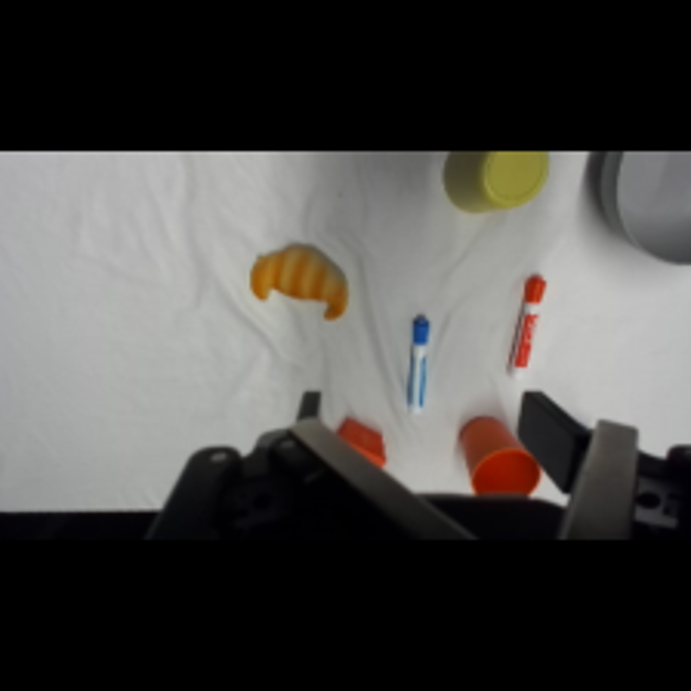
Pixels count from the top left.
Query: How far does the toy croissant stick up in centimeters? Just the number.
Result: 2.7
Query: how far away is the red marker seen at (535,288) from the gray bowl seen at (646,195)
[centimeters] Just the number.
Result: 14.1
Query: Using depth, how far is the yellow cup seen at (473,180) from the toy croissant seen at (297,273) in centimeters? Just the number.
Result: 18.9
